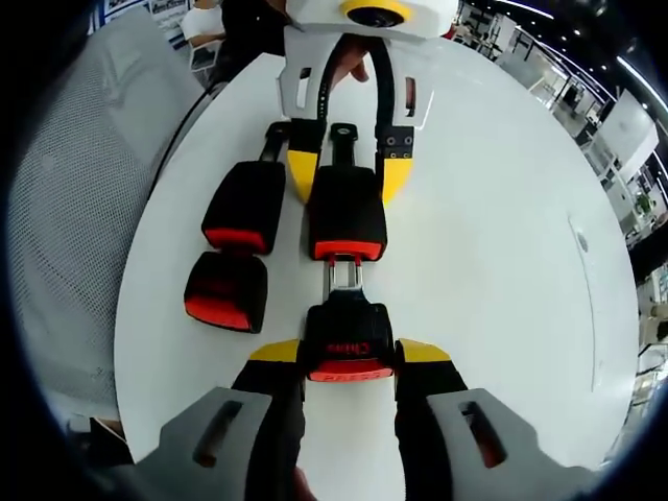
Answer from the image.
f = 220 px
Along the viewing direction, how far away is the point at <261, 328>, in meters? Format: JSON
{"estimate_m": 0.124}
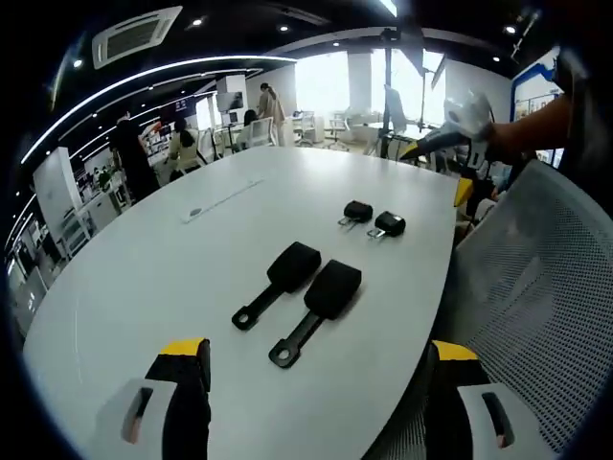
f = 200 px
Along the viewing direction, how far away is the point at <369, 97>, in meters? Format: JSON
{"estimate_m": 3.453}
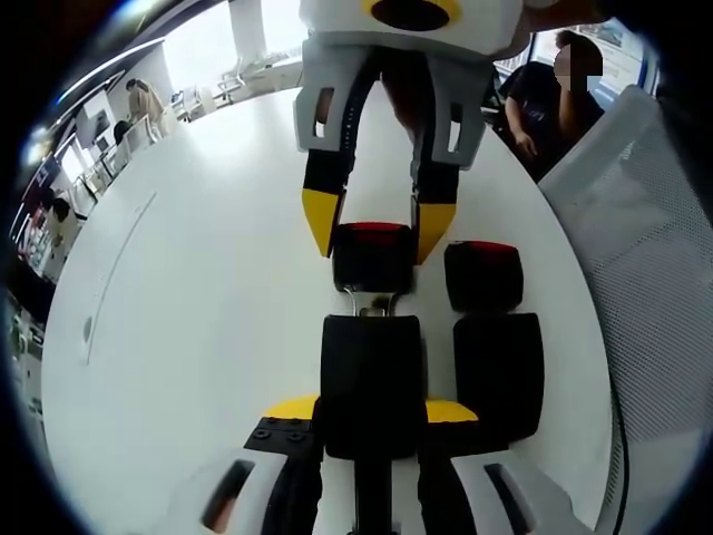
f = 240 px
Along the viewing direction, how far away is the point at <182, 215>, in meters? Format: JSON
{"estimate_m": 0.201}
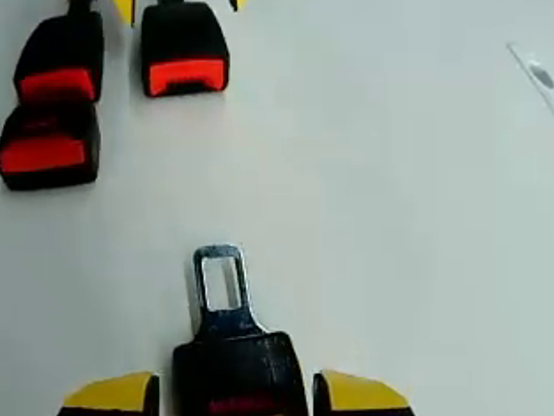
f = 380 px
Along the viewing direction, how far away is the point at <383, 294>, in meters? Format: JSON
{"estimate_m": 0.180}
